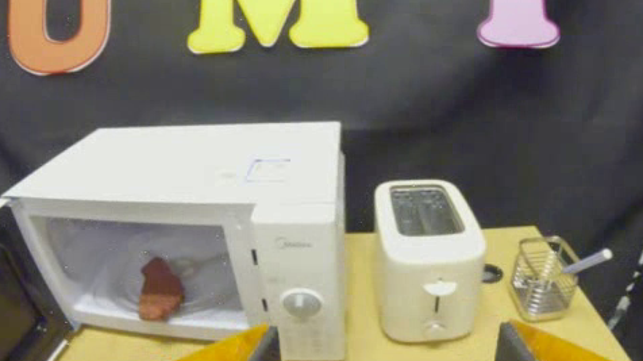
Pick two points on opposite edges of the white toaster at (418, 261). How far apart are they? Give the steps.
True size ≈ 12.5 cm
Edge pixels: (377, 262), (483, 260)
Size in pixels = √((483 − 377)² + (262 − 260)²) = 106 px
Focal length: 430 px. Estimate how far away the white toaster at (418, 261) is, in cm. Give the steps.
Distance from the camera = focal length × true size ÷ size in pixels = 430 × 12.5 ÷ 106 = 50.7 cm
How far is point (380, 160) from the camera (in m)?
0.873
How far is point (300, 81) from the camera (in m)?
0.823
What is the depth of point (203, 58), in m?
0.769
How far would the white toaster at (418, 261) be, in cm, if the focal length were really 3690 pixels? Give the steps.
Distance from the camera = focal length × true size ÷ size in pixels = 3690 × 12.5 ÷ 106 = 435.1 cm
